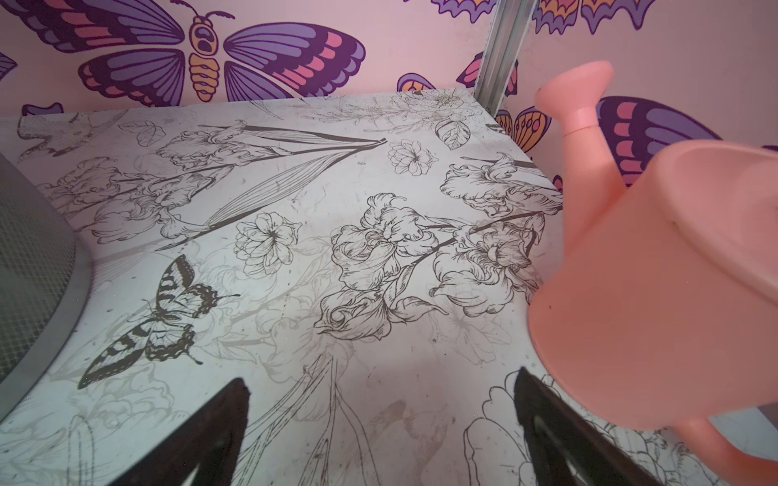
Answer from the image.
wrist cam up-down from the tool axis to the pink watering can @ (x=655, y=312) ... 1.2cm up
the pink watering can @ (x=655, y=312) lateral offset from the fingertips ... 11.1cm right
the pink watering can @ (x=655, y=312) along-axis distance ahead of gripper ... 2.6cm
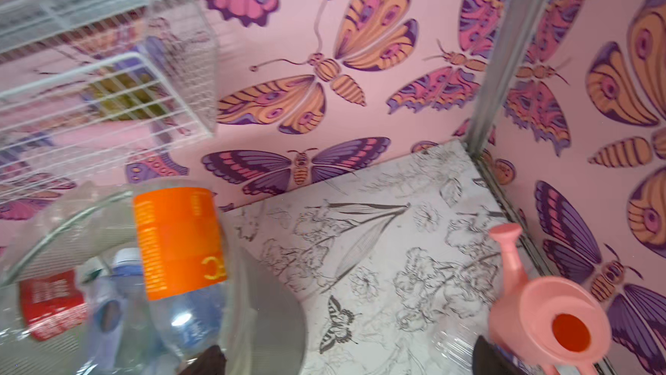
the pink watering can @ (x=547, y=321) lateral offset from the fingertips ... 23.8cm right
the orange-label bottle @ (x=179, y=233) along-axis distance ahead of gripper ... 10.5cm
